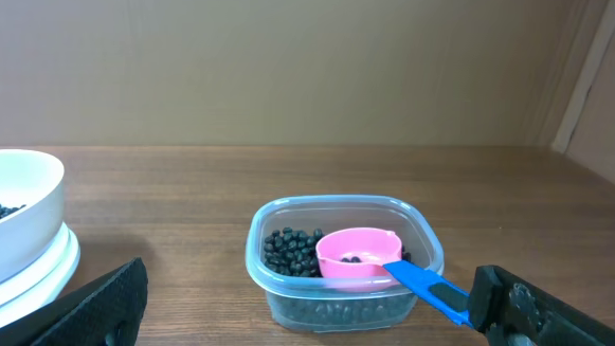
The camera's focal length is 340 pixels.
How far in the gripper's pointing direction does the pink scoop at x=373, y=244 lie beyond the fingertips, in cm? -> 19.0 centimeters
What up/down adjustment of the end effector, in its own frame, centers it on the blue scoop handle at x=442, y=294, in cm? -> Down 9.7 centimeters
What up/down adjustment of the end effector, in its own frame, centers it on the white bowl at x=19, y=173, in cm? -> Down 9.0 centimeters
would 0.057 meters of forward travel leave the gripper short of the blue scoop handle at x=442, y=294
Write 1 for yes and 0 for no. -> 1
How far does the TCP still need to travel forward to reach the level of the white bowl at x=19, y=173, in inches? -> 9.2 inches
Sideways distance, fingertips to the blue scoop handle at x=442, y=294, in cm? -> Right 8.0 centimeters
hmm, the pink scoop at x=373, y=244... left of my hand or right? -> Right
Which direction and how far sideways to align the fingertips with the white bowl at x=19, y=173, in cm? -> Left 30.3 centimeters
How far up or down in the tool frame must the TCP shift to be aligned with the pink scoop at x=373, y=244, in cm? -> Down 14.2 centimeters
